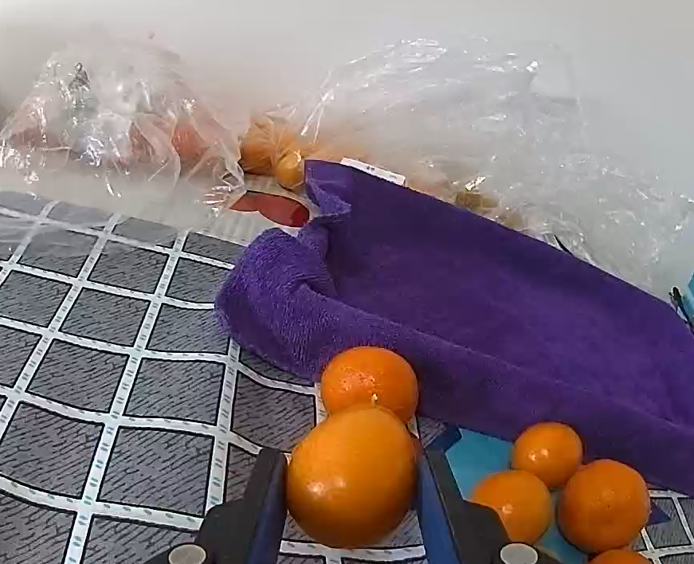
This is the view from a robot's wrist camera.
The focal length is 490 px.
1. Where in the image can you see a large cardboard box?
Can't see any large cardboard box.
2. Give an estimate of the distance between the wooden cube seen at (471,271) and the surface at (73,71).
Not in this picture.
3. Say which is nearer to the lens: the surface at (296,375) or the orange seen at (350,475).
The orange seen at (350,475).
